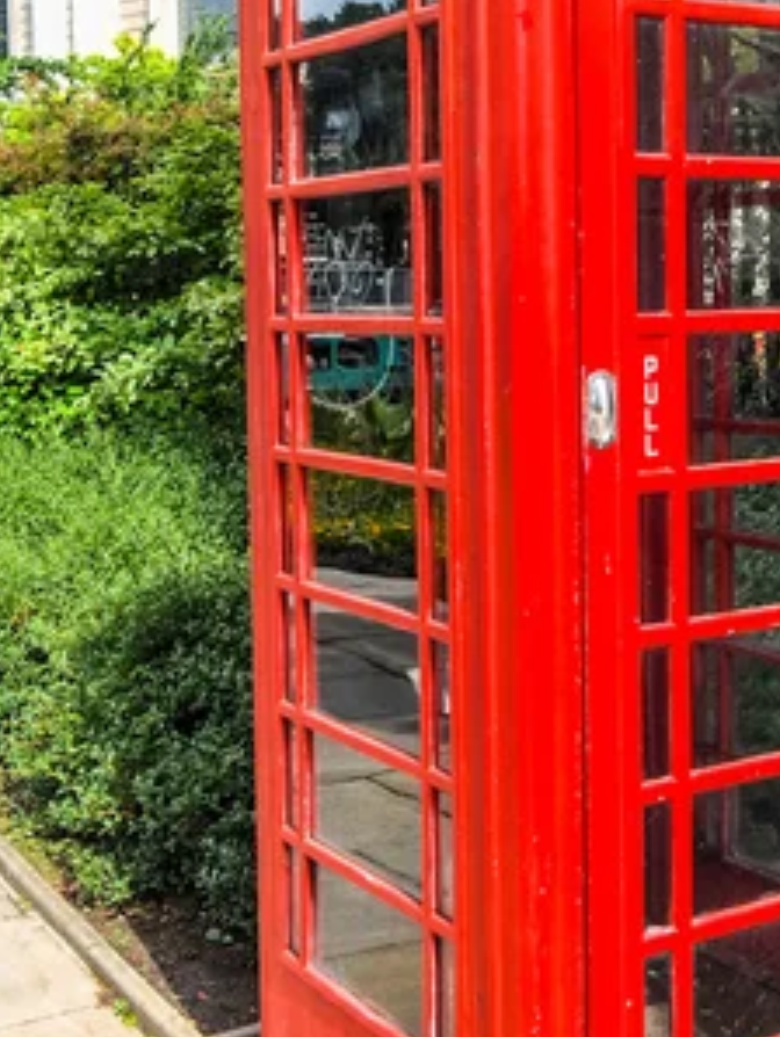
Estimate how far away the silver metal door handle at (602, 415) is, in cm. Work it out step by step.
Edge pixels: (600, 369), (600, 450)
Actual size ~ 12.4 cm
Apparent size = 450 - 369 = 81 px
Focal length ~ 1710 px
Distance from the camera = focal length * actual size / apparent size = 1710 * 12.4 / 81 = 261.8 cm
